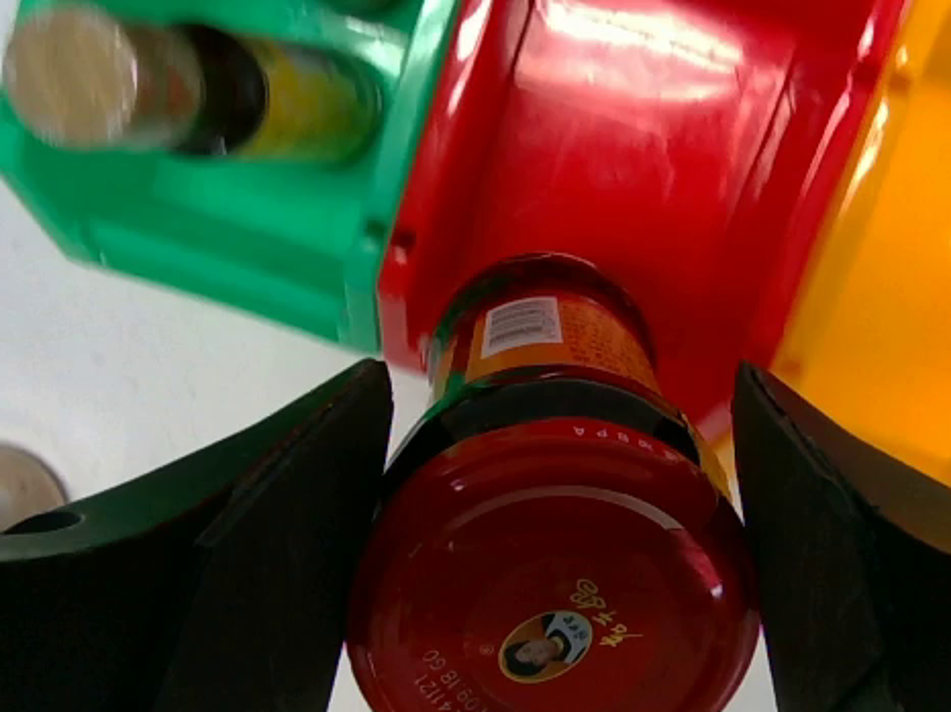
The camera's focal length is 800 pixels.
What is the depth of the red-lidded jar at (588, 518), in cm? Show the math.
Actual size ≈ 5.3 cm
Edges: (378, 518), (737, 518)
Size in pixels = 737 - 378 = 359 px
Distance from the camera = focal length × actual size / size in pixels = 800 × 5.3 / 359 = 11.8 cm
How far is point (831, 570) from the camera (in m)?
0.086
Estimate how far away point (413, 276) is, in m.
0.242
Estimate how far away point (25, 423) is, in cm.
33.2
